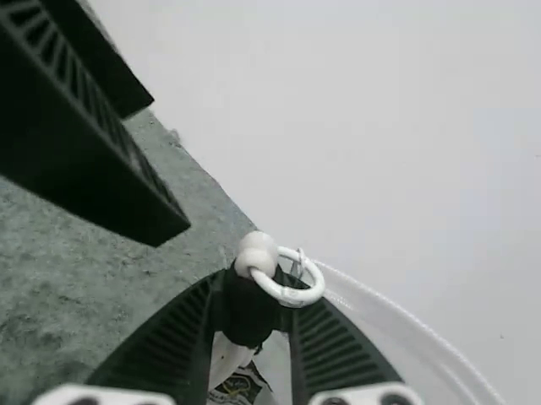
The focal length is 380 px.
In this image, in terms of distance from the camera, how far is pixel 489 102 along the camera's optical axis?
38.7cm

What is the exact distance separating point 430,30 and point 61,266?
421 millimetres

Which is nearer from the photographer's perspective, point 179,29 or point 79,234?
point 79,234

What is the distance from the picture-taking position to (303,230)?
489 mm

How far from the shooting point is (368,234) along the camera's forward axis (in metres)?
0.453

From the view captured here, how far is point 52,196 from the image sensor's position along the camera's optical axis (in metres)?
0.074

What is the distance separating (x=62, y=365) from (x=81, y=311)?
41mm

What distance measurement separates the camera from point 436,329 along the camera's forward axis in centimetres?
42.3

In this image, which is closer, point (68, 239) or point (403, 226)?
point (68, 239)

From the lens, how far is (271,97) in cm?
49.6

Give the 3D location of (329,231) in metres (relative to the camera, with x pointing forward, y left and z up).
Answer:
(0.475, -0.063, -0.036)

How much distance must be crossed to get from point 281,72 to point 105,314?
0.350 meters

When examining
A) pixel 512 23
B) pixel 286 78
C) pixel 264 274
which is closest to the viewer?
pixel 264 274

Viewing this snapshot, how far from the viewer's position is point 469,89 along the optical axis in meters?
0.396

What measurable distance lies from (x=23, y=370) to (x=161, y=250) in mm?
157

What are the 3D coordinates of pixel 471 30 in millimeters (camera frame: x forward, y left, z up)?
(396, -200, 179)

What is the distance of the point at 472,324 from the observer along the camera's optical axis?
1.332ft

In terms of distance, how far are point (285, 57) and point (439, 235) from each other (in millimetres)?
285

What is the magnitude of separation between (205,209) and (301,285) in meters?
0.356

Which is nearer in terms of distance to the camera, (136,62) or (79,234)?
(79,234)

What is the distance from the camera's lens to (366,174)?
1.477ft

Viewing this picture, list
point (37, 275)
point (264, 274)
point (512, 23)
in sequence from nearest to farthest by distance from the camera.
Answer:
point (264, 274)
point (37, 275)
point (512, 23)

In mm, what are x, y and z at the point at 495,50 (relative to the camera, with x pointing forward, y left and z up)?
(387, -220, 155)
